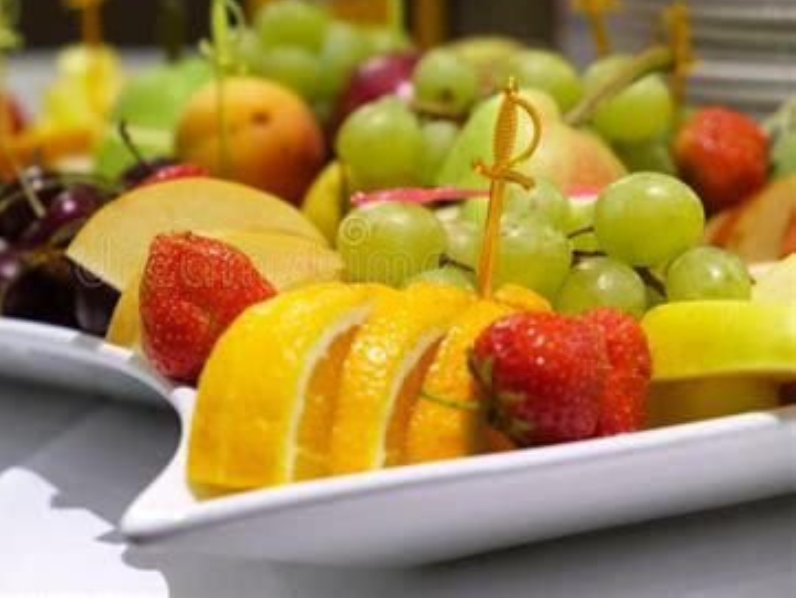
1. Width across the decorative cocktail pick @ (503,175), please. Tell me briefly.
It measures about 14 millimetres.
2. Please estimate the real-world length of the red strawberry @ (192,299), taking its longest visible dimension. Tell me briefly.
Approximately 35 millimetres.
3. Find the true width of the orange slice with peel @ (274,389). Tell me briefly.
I'd put it at 31 millimetres.
